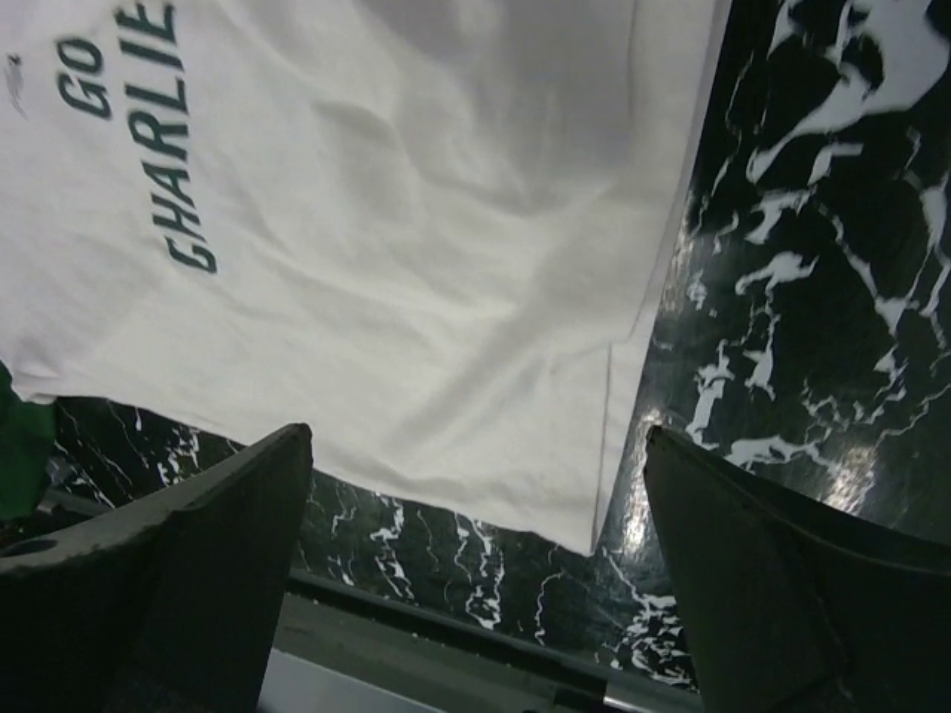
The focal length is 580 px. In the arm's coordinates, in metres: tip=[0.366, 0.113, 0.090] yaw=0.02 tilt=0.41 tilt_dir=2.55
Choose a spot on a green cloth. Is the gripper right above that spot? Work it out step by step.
Green cloth: pixel (27, 424)
Going straight down, the gripper lands at: (552, 289)
Error right in the picture ≈ -0.366 m
Error up in the picture ≈ -0.168 m
Picture right, in the arm's axes = (cos(yaw), sin(yaw)) = (cos(0.02), sin(0.02)) = (1.000, 0.020)
Picture up, in the arm's axes = (-sin(yaw), cos(yaw)) = (-0.020, 1.000)
Move = error right × picture right + error up × picture up = -0.366 × (1.000, 0.020) + (-0.168) × (-0.020, 1.000) = (-0.363, -0.175) m
Target = tip + move = (0.366, 0.113) + (-0.363, -0.175) = (0.003, -0.062) m
Length of the move = √((-0.363)² + (-0.175)²) = 0.403 m
Lined up (within 0.02 m)? 0.403 ≥ 0.02, so no
